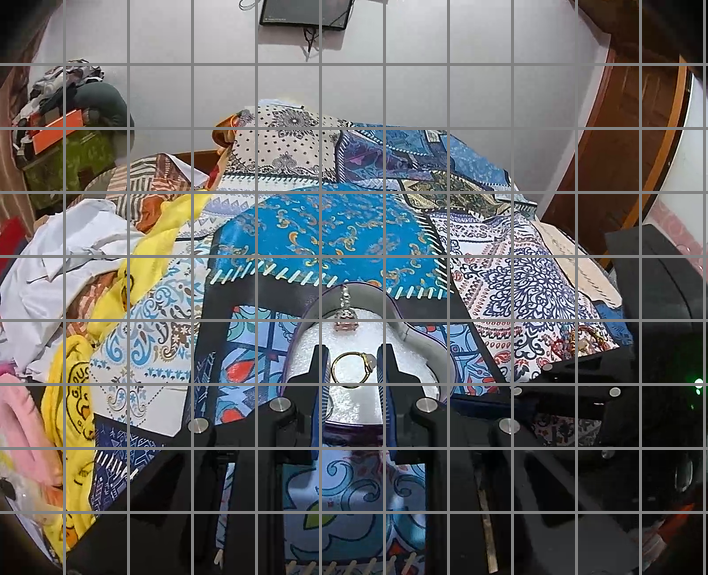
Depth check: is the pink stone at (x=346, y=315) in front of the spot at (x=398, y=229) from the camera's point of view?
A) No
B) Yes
B
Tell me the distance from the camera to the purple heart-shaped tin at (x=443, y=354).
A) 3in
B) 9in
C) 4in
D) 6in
D
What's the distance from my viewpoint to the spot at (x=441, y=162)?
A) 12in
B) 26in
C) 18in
B
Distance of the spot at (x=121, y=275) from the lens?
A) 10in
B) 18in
A
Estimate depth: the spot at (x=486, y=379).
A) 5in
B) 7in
B
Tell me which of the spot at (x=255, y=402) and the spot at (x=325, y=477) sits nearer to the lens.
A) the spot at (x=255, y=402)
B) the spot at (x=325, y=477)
B
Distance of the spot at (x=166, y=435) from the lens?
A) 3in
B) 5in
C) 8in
B
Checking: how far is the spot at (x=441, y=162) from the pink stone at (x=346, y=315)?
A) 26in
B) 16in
A
